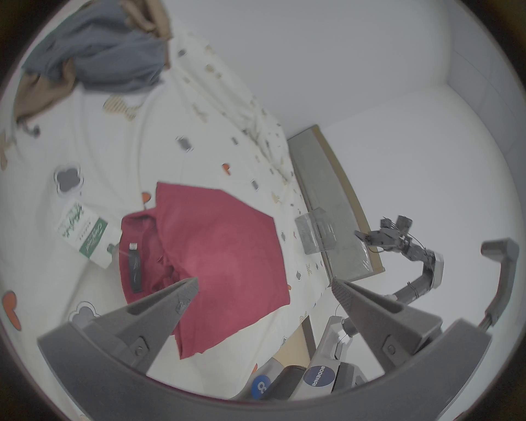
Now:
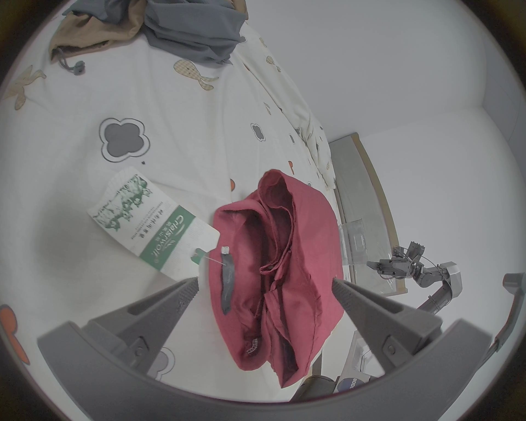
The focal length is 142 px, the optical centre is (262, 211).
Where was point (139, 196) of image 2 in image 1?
[78, 215]
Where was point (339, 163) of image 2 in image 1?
[302, 156]
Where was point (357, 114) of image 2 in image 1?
[314, 106]
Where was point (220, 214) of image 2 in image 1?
[126, 220]
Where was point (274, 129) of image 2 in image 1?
[208, 136]
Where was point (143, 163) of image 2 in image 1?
[80, 193]
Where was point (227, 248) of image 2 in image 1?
[135, 244]
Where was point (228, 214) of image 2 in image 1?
[135, 220]
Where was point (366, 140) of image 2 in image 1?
[328, 131]
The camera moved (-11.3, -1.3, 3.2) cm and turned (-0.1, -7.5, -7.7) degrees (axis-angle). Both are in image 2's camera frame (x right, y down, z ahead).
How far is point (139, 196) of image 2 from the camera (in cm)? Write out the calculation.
Same point in image 1: (78, 215)
Lens distortion: too large to triangulate
Depth by eye ≈ 8.5 cm
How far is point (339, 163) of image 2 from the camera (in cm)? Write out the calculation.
Same point in image 1: (302, 156)
Lens distortion: too large to triangulate
Depth by eye ≈ 123.0 cm
